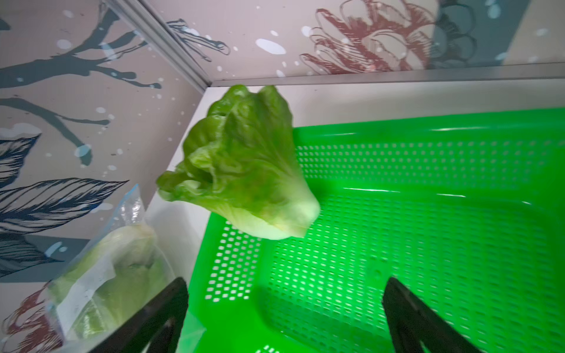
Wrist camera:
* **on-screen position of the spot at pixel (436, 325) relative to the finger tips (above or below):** below
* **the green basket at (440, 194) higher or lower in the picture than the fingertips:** higher
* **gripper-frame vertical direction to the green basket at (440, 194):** down
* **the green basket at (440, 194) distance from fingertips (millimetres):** 231
